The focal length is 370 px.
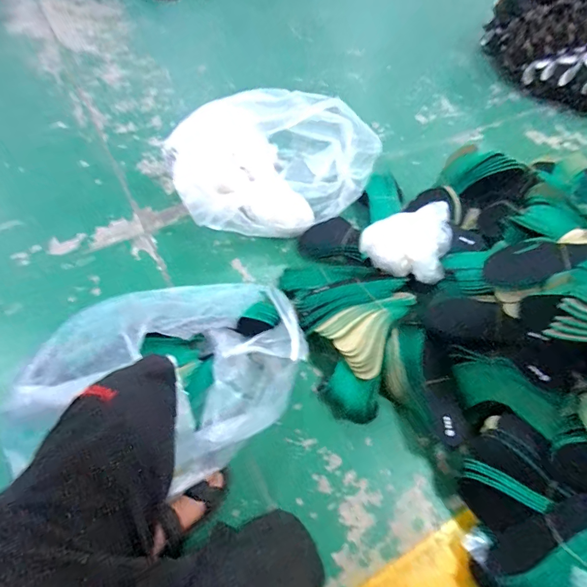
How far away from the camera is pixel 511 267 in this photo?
781 millimetres

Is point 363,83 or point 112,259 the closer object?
point 112,259

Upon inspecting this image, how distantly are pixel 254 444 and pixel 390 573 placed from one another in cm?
34.6

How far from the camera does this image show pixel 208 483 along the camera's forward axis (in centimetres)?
72.0

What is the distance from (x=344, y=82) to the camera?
177.1cm

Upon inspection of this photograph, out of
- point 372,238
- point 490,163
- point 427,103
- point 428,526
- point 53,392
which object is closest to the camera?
point 53,392

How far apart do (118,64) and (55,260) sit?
3.947ft

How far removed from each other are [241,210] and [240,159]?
186 millimetres

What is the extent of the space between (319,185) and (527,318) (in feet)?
2.329

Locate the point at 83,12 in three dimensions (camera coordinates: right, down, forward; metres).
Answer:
(-1.225, -1.633, 2.170)

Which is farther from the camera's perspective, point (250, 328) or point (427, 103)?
point (427, 103)

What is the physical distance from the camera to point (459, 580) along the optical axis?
0.682 m

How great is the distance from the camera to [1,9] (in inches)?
74.80

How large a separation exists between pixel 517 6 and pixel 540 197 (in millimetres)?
1226

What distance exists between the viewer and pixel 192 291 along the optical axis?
2.904ft

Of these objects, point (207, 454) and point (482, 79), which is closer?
point (207, 454)

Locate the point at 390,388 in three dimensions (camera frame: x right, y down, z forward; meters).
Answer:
(0.218, 0.213, 0.839)

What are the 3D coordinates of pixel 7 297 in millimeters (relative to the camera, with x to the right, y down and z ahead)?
(-767, 10, 1002)

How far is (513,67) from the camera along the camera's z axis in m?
1.661

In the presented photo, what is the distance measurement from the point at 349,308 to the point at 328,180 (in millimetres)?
507

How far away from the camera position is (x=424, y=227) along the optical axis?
0.920 m

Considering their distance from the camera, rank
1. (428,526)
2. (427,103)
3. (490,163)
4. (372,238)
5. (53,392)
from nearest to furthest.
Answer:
(53,392)
(428,526)
(372,238)
(490,163)
(427,103)

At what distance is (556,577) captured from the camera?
570 millimetres
